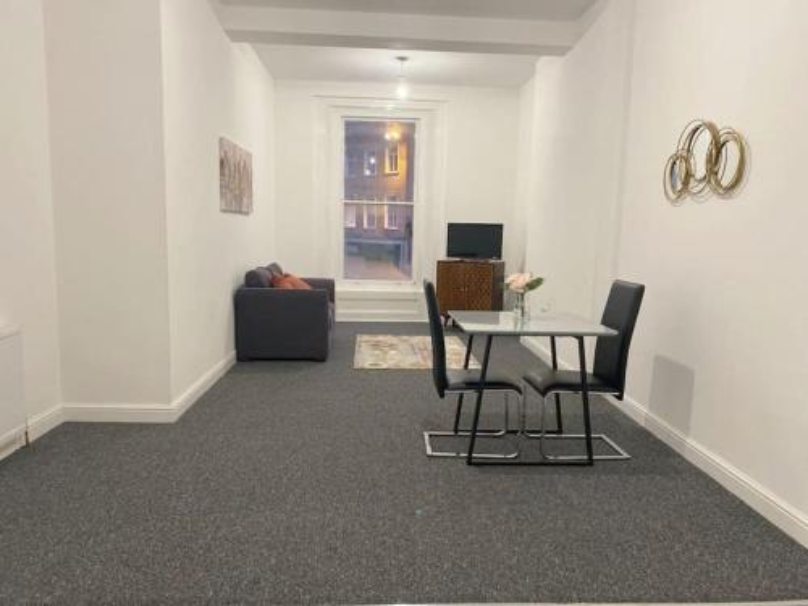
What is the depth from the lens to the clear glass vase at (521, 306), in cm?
355.1
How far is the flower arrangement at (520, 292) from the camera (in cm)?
348.6
